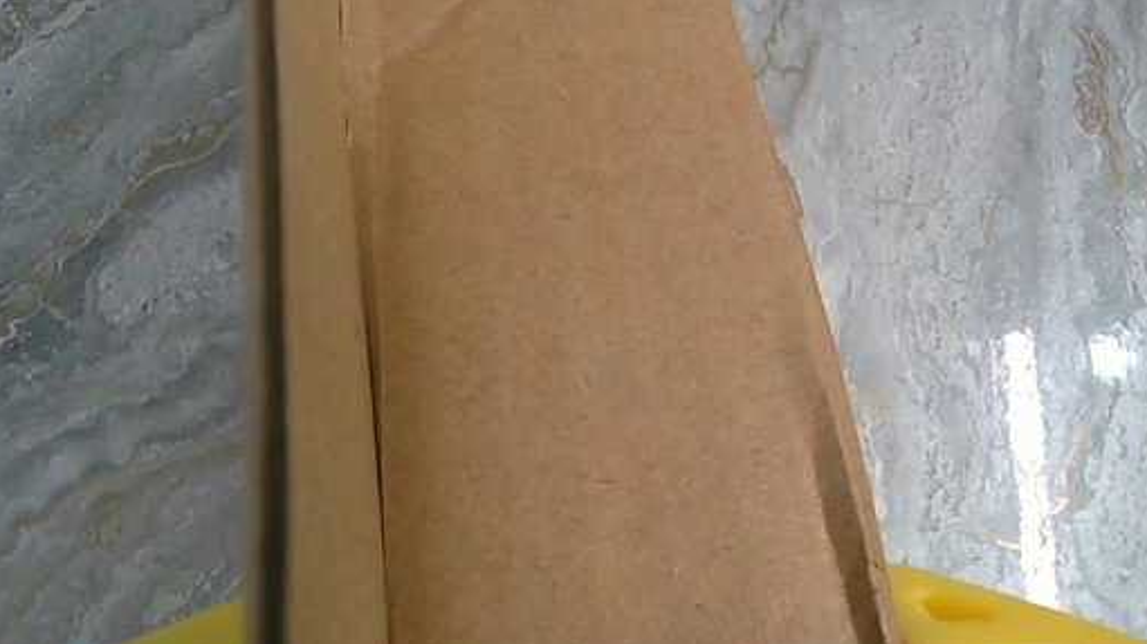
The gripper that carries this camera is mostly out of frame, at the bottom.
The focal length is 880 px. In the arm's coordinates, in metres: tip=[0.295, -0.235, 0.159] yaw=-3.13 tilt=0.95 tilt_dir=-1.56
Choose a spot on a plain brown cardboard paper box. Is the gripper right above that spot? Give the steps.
Plain brown cardboard paper box: pixel (571, 577)
Spot straight below the gripper: (647, 613)
Gap right in the image ≈ -0.006 m
Gap up in the image ≈ 0.000 m
Image right, in the arm's axes = (cos(yaw), sin(yaw)) = (cos(-3.13), sin(-3.13)) = (-1.000, -0.012)
Image up, in the arm's axes = (-sin(yaw), cos(yaw)) = (0.012, -1.000)
Move = gap right × image right + gap up × image up = -0.006 × (-1.000, -0.012) + 0.000 × (0.012, -1.000) = (0.006, 0.000) m
Goal = tip + move = (0.295, -0.235) + (0.006, 0.000) = (0.301, -0.235) m
Length of the move = √(0.006² + 0.000²) = 0.006 m
Lined up (within 0.02 m)? 0.006 < 0.02, so yes
